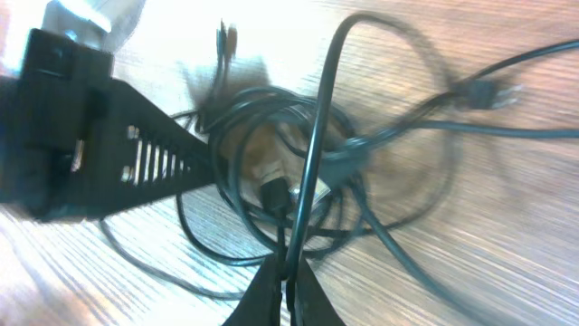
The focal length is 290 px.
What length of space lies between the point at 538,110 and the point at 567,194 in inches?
1.58

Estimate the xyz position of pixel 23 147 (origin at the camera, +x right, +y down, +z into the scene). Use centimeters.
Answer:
(-9.3, -0.5, 10.3)

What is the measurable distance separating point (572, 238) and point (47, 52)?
0.228 m

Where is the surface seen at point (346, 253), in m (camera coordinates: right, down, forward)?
(0.035, 0.053, 0.172)

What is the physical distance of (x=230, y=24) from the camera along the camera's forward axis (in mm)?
215

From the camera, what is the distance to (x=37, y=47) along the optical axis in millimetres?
101

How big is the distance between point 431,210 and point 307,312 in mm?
120

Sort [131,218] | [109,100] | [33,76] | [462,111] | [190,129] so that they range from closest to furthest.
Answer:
[33,76], [109,100], [462,111], [190,129], [131,218]

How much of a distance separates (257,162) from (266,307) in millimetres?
141

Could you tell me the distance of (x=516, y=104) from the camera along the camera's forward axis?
142 millimetres

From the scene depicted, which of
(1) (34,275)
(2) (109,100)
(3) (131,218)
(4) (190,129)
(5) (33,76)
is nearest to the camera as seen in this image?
(5) (33,76)

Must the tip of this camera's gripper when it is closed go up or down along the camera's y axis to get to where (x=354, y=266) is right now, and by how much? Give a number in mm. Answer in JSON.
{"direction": "down", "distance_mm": 26}

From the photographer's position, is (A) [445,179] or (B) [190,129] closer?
(A) [445,179]

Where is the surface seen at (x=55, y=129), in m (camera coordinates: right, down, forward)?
(-0.087, -0.012, 0.110)

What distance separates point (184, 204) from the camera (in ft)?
0.734

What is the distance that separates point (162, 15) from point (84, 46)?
0.153m

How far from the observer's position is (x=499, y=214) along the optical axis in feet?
0.466

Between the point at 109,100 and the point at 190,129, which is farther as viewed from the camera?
the point at 190,129

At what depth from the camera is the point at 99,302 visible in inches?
10.13

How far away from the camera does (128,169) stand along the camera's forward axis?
0.463ft

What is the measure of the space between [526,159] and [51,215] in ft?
0.704

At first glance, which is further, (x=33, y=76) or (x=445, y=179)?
(x=445, y=179)

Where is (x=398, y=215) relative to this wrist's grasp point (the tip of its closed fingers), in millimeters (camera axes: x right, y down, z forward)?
(62, -5, 66)

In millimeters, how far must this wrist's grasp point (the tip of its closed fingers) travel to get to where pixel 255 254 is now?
107

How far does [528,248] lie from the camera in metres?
0.137

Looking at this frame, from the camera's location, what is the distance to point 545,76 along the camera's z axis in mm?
138

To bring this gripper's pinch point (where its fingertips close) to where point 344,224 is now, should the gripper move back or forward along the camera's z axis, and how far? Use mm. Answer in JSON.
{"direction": "forward", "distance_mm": 77}
